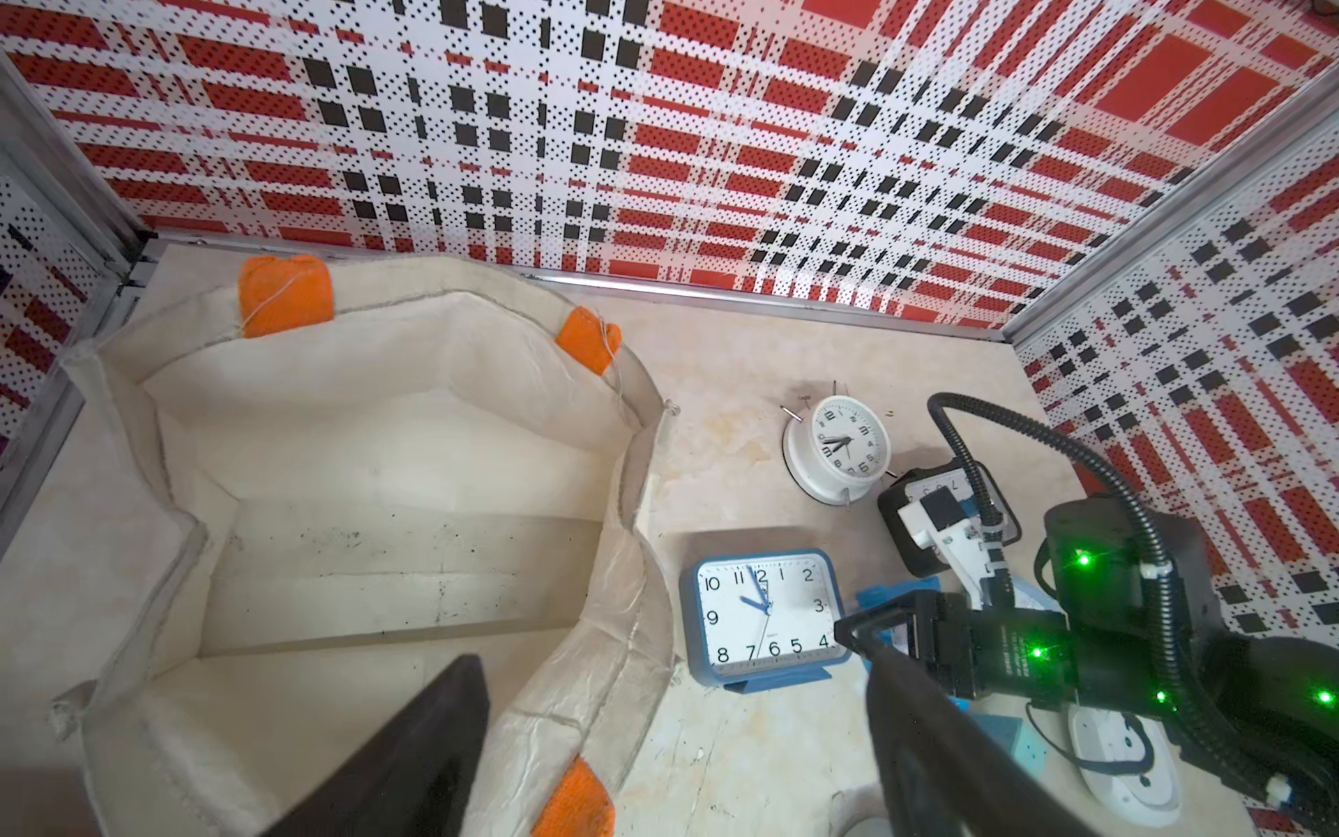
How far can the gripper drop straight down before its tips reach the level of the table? about 34.4 centimetres
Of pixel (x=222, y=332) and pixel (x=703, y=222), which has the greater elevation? pixel (x=222, y=332)
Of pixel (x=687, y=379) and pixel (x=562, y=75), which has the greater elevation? pixel (x=562, y=75)
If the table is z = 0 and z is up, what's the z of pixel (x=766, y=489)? about 0.0 centimetres
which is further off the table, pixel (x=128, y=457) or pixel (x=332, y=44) pixel (x=128, y=457)
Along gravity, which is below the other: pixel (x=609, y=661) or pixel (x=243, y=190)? pixel (x=243, y=190)
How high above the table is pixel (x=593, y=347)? about 20.9 centimetres
